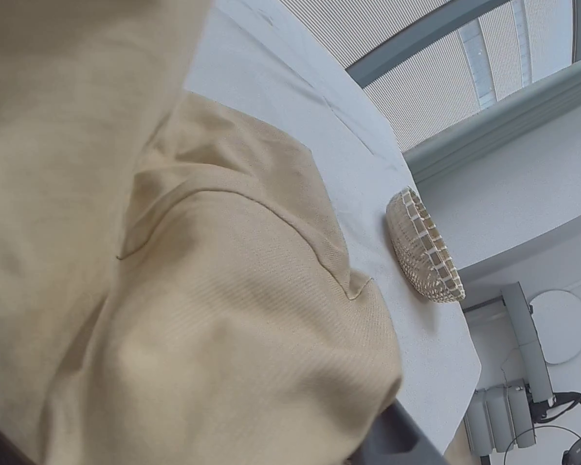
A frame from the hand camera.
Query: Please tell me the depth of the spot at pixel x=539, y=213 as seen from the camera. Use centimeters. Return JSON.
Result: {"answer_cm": 122.5}
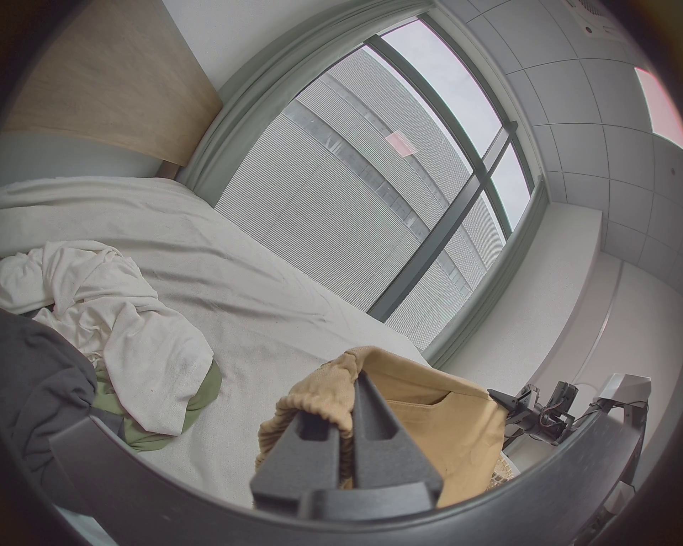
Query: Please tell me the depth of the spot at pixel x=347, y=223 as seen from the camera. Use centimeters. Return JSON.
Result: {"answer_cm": 118.1}
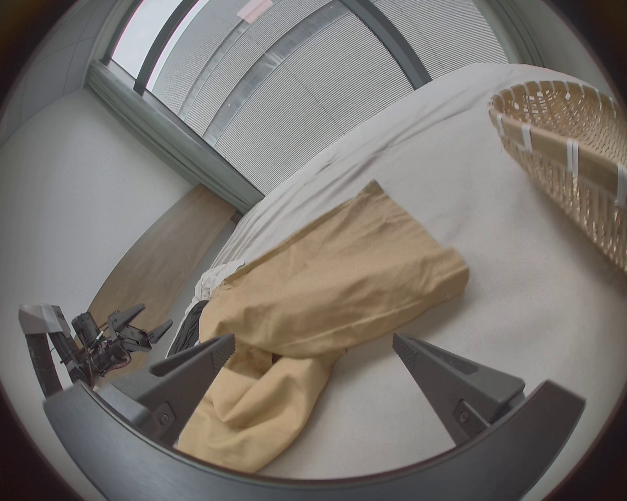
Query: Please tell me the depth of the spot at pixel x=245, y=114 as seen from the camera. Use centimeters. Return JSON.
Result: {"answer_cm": 91.9}
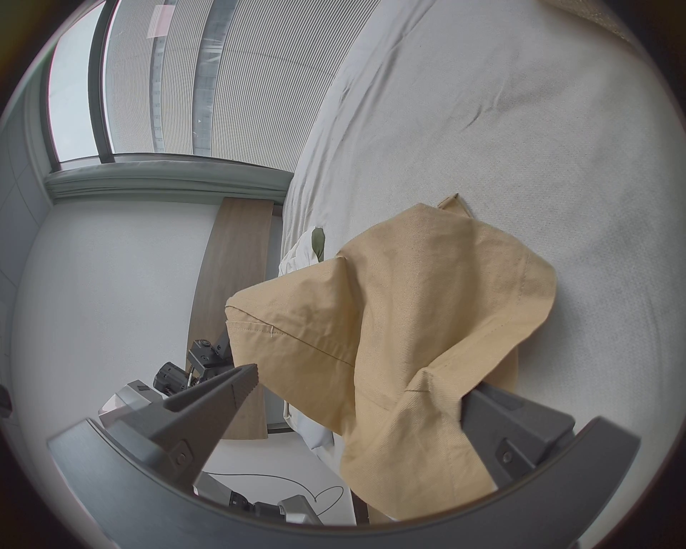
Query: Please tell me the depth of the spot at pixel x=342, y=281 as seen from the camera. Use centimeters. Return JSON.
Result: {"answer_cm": 18.8}
